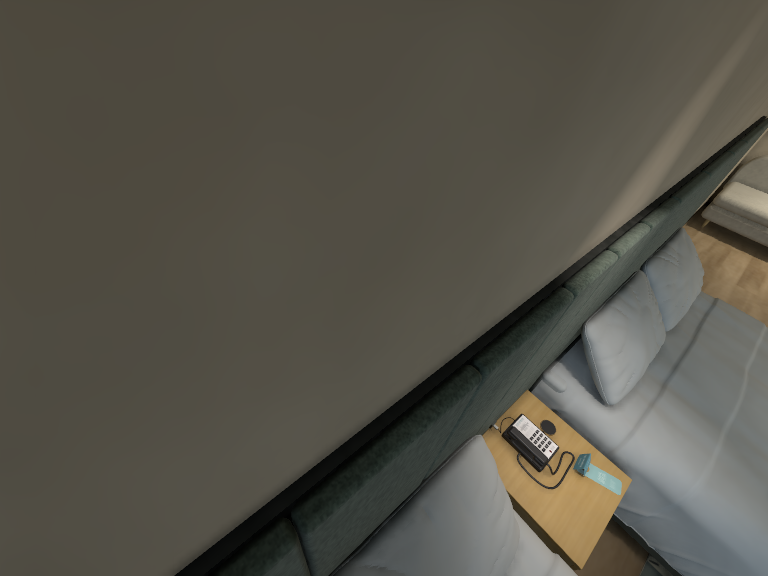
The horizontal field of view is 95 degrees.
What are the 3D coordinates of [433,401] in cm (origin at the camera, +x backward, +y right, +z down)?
(-58.3, 8.2, 18.8)

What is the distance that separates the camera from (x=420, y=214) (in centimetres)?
28.7

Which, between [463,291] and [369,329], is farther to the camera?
[463,291]

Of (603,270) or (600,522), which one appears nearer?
(603,270)

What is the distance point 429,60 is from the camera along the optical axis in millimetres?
199

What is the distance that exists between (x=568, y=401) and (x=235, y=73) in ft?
6.533

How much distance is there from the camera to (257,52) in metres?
0.139

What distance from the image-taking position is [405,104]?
0.677 feet

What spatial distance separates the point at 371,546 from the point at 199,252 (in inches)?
40.54

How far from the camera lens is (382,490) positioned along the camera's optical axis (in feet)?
2.072

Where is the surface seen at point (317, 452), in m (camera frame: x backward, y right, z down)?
(-0.469, -0.089, 0.219)

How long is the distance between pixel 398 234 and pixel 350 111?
0.377 feet

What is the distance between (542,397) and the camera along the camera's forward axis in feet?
6.103

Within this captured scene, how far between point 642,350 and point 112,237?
6.802 ft

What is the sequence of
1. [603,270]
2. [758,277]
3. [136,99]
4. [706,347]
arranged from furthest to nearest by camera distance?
[758,277]
[706,347]
[603,270]
[136,99]

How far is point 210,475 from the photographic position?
1.038 ft

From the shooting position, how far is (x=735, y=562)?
1.412 m

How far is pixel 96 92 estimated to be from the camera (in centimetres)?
11.6

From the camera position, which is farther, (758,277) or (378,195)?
(758,277)

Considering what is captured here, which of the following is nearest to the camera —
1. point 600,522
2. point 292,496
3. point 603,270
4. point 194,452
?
point 194,452

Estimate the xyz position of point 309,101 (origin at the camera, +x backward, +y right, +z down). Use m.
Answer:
(-0.166, -0.035, -0.088)

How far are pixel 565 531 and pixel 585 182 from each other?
1476 millimetres

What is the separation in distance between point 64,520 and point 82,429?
3.51 inches
